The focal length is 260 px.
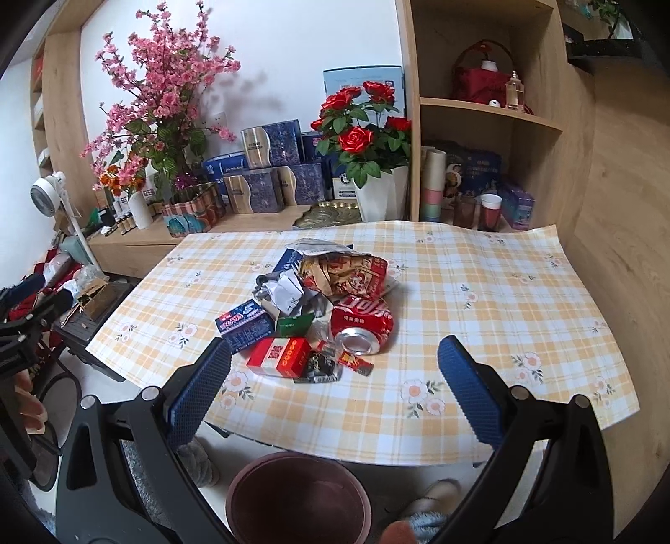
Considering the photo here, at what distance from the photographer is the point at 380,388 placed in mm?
332

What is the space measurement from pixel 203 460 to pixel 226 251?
2.078 feet

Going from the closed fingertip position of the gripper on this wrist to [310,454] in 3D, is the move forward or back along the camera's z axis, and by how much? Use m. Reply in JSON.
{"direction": "forward", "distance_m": 0.132}

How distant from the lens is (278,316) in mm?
407

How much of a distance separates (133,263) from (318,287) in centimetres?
126.9

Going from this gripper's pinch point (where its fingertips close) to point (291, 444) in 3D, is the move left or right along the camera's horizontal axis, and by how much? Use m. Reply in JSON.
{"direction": "left", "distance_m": 0.058}

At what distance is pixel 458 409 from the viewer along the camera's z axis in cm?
28.4

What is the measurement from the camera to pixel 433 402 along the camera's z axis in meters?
0.301

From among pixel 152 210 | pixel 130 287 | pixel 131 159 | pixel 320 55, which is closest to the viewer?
pixel 131 159

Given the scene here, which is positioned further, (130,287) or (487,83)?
(130,287)

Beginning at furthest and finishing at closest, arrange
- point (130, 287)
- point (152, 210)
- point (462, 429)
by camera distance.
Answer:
point (152, 210) → point (130, 287) → point (462, 429)

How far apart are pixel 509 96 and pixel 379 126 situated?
410mm

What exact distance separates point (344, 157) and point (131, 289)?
3.781ft

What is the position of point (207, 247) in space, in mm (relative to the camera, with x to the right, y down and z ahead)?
(-392, -65, 722)

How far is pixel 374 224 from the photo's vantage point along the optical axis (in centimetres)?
70.3

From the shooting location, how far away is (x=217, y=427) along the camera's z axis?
29.5 centimetres

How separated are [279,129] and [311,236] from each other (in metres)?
0.411

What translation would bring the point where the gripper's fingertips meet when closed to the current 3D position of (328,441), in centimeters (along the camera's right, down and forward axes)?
(-1.0, 18.4, 14.6)

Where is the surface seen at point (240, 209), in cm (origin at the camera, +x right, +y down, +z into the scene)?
(-38.0, -23.5, 96.7)

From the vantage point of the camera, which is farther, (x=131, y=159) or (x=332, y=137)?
(x=131, y=159)

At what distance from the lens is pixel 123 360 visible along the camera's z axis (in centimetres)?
37.7

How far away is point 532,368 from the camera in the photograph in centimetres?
30.3

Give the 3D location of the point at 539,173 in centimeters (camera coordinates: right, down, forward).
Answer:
(62.4, -29.1, 56.3)

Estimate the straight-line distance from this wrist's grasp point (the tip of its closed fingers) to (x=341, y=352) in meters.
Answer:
0.250

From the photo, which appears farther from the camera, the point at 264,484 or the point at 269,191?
the point at 269,191

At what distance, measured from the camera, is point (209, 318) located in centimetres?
47.4

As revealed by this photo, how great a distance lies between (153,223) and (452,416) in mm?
1455
